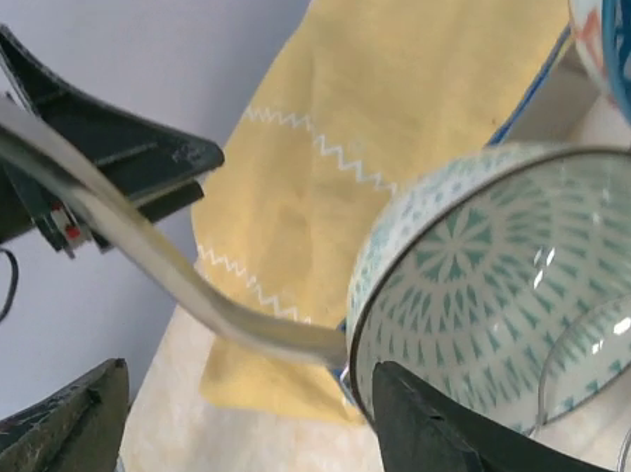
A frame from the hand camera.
[request] how much further forward from the jaw tips to the blue patterned bowl at (510, 240)
Report lengths in centimeters.
[reply] 7.4 centimetres
[request] How far should the end effector advance along its axis to be level with the yellow cloth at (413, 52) (centimeters)?
[reply] 26.4 centimetres
[request] Which way is the blue patterned bowl at (510, 240) from the gripper, left or right?
[reply] right
[request] By how much, and which way, is the yellow cloth off to the side of the gripper (centimeters)?
[reply] right 10.0 centimetres
